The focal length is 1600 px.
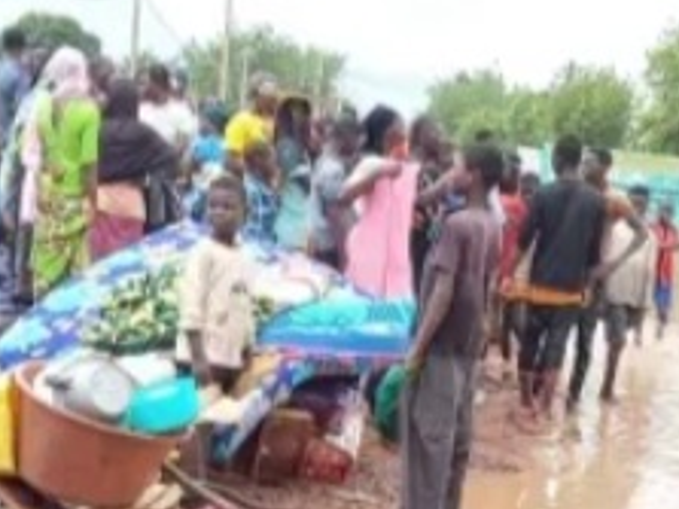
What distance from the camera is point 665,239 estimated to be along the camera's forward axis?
12.9m

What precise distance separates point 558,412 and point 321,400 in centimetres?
349

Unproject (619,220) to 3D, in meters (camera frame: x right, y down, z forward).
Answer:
(1.89, -0.23, 10.66)

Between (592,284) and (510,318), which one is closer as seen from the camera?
(592,284)

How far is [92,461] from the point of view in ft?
15.4

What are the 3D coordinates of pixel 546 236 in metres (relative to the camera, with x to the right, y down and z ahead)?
(1.29, -0.11, 9.82)

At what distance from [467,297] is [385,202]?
6.27ft

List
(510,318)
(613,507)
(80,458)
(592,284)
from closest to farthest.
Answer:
(80,458) < (613,507) < (592,284) < (510,318)

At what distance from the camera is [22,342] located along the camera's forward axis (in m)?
6.52

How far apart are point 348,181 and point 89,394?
3859 millimetres

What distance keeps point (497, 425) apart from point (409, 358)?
364cm

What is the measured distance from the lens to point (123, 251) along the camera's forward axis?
23.4 feet

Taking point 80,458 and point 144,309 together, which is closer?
point 80,458

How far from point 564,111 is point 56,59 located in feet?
213

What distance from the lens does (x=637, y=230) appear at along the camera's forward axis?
10.6 m

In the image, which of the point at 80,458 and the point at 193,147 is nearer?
the point at 80,458

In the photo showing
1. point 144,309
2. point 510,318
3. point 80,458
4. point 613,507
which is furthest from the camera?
point 510,318

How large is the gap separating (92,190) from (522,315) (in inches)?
159

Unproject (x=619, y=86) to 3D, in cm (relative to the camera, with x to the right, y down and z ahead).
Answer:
(1263, -755, 7110)

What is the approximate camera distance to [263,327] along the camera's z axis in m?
7.11

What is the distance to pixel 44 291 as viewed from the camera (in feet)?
26.4

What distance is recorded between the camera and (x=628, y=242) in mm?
10764

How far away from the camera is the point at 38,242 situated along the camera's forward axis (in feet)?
26.0
